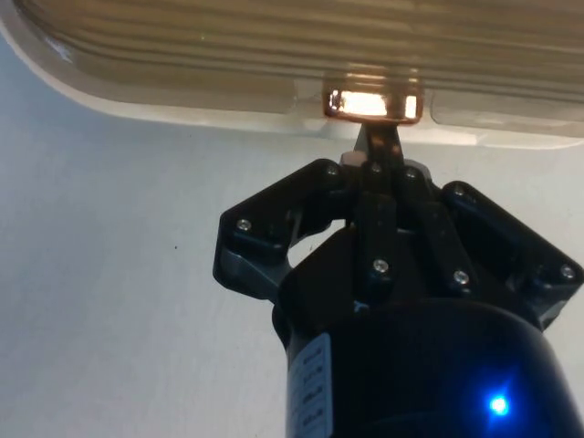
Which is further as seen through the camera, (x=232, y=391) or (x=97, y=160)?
(x=232, y=391)

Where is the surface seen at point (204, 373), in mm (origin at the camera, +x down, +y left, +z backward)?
(136, 83, -520)

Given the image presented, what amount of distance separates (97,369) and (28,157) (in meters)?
0.20

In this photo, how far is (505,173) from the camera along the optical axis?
479 mm

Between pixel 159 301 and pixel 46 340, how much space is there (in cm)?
10.4

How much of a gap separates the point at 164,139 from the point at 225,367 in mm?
220

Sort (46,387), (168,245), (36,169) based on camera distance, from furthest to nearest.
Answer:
(46,387), (168,245), (36,169)

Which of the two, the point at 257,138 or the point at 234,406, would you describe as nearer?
the point at 257,138

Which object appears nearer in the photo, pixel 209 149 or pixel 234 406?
pixel 209 149

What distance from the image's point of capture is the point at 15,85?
0.41 metres

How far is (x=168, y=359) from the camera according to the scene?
51.0cm

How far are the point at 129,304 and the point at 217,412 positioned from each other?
14.3 cm

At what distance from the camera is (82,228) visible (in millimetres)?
455

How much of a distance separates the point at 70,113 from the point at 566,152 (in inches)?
15.96

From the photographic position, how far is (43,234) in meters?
0.45

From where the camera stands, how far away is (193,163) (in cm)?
44.6

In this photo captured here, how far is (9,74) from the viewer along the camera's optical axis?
0.41 meters

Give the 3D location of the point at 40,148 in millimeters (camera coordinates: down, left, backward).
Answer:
(-61, 193, -428)

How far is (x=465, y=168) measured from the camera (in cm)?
47.3

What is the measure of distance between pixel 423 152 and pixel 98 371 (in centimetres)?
34.7

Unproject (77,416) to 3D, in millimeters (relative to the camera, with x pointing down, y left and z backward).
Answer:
(175, 202, -522)

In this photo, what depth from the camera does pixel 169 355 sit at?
0.51 m

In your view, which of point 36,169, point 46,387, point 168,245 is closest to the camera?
point 36,169
